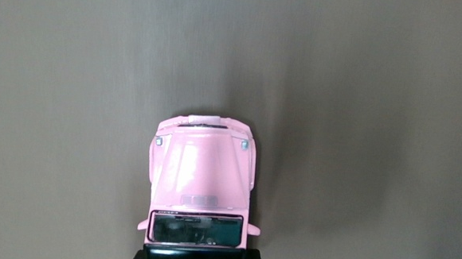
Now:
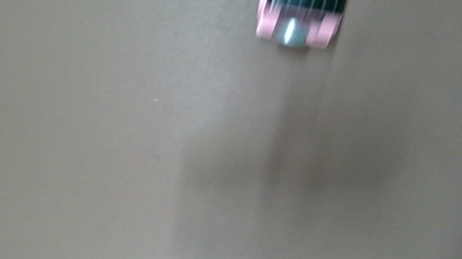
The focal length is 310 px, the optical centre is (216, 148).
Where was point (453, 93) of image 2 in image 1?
out of view
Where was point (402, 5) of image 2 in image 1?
[370, 203]
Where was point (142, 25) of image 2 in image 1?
[61, 249]
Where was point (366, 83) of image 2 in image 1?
out of view
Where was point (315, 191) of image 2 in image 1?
out of view
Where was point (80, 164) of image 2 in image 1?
out of view
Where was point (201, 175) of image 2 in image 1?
out of view
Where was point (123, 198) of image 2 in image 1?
out of view
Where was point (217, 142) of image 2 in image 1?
out of view
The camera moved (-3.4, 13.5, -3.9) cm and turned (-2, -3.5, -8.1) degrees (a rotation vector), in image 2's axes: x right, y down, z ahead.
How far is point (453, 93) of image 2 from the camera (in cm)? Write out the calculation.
Match in image 1: out of view, so can't triangulate
Depth ≈ 21.5 cm
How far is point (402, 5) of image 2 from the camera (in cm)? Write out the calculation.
Match in image 1: (370, 203)
Lens distortion: small
With the camera's turn undone = (370, 203) rotated by (2, 3.5, 8.1) degrees = (384, 217)
Disparity in y = 217 - 5 = 212 px
Pixels from centre = 217 - 148 = 69 px
Depth = (focal length * move down - pixels from centre * move ahead) / disparity = (310 * 13.5 - 69 * (-3.9)) / 212 = (4185 - (-269.1)) / 212 = 4454.1 / 212 = 21.0 cm
